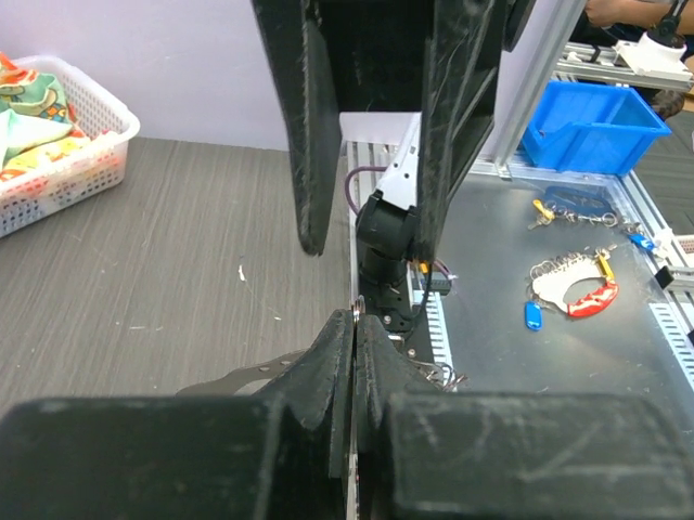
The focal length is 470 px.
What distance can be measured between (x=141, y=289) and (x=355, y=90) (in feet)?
1.680

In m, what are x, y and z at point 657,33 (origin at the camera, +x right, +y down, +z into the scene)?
(0.821, -0.601, 1.206)

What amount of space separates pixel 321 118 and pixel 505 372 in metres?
0.528

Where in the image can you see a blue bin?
[594, 124]

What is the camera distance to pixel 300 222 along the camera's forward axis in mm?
152

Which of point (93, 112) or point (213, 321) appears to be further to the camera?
point (93, 112)

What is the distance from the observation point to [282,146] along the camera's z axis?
867 millimetres

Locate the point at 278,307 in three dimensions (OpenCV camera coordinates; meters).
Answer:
(-0.091, 0.062, 0.624)

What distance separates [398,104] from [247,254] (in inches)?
20.13

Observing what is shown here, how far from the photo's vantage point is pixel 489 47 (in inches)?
6.54

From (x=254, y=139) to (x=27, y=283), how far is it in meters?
0.430

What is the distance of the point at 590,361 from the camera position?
2.052ft

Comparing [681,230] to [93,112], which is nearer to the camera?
[93,112]

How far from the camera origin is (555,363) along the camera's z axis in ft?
2.025

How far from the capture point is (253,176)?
0.790m

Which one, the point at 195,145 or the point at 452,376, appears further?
the point at 195,145

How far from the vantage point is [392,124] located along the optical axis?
0.854 metres

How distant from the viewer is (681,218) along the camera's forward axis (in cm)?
223.5
